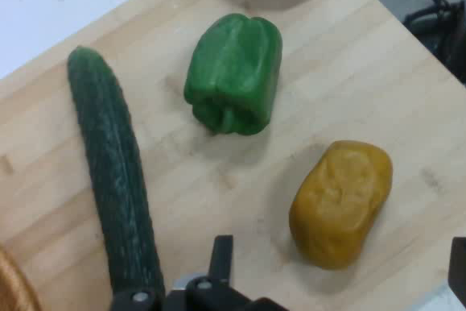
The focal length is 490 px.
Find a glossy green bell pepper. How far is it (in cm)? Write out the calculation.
Pixel: (236, 72)
Opposite edges: (222, 133), (243, 15)
Size in the image = sqrt((243 - 222)^2 + (133 - 15)^2) = 120 px
Physical size ≈ 9.1 cm
Depth = focal length * physical size / size in the image = 490 * 9.1 / 120 = 37.2 cm
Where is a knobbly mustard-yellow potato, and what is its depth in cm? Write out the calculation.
Pixel: (342, 203)
Opposite edges: (309, 261), (368, 143)
Size in the image = sqrt((368 - 309)^2 + (261 - 143)^2) = 132 px
Physical size ≈ 9.3 cm
Depth = focal length * physical size / size in the image = 490 * 9.3 / 132 = 34.5 cm
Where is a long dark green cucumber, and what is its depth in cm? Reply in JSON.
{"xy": [113, 179], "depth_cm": 36.3}
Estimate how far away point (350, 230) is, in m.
0.32
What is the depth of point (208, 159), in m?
0.39
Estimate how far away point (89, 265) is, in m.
0.37
